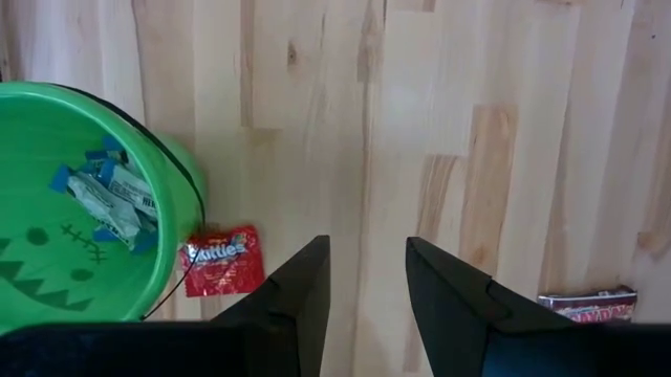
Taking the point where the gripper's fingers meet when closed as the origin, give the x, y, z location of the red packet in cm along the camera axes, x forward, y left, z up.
(22.9, 12.5, -5.0)
